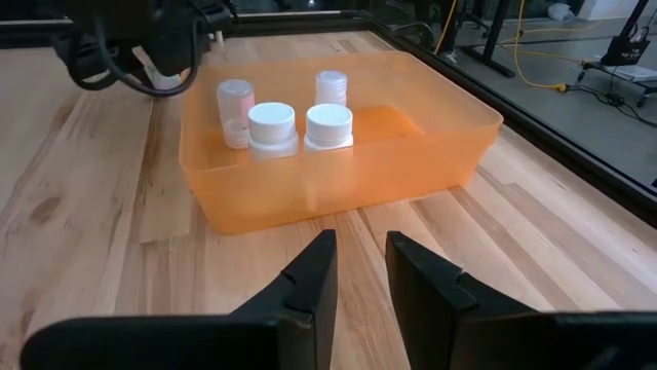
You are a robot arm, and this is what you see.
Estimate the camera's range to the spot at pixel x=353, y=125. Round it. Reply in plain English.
The spot at pixel x=353, y=125 lies at roughly 38cm from the camera.
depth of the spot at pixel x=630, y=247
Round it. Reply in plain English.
The spot at pixel x=630, y=247 appears at a camera distance of 26cm.
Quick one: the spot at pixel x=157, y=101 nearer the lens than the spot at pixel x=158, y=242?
nope
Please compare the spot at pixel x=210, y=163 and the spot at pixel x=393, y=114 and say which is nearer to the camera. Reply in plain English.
Measured from the camera, the closer of the spot at pixel x=210, y=163 and the spot at pixel x=393, y=114 is the spot at pixel x=210, y=163.
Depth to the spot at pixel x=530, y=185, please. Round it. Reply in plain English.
The estimated depth of the spot at pixel x=530, y=185 from the camera is 31cm.
